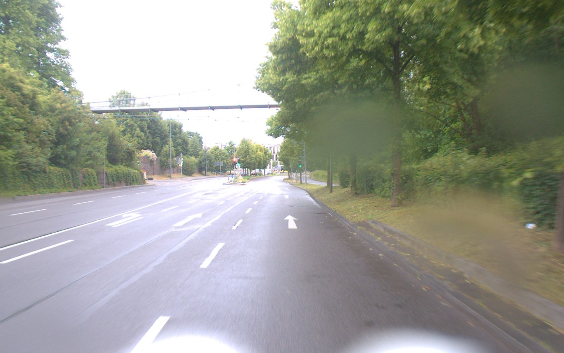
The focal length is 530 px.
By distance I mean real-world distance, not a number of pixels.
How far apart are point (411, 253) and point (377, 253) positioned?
3.56 feet

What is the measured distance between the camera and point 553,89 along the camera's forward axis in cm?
2093

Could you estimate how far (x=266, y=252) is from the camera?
10.5 metres

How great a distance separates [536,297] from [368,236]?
23.5 feet

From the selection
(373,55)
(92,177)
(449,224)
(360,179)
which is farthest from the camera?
(92,177)

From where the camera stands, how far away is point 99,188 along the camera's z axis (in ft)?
128

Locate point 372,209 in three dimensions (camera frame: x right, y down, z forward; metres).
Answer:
(3.03, 1.04, 17.70)

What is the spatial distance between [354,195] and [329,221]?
880 centimetres

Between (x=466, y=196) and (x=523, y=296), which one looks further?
(x=466, y=196)

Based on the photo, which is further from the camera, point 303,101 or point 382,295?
point 303,101

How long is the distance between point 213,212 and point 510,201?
1386cm

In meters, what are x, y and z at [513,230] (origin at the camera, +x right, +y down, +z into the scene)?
(4.06, 0.90, 9.23)

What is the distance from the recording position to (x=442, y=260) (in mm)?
8467

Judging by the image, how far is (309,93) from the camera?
24.6m

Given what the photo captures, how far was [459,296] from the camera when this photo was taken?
632 centimetres

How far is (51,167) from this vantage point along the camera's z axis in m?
30.4

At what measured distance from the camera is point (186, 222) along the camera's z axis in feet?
55.0

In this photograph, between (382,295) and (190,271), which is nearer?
(382,295)

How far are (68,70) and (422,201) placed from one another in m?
42.2

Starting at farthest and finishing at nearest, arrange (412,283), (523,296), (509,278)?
(412,283) > (509,278) > (523,296)

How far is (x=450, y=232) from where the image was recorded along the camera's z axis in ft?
34.3

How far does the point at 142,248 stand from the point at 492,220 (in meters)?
7.26

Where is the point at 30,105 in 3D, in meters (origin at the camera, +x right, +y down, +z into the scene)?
(-14.25, -3.82, 30.37)
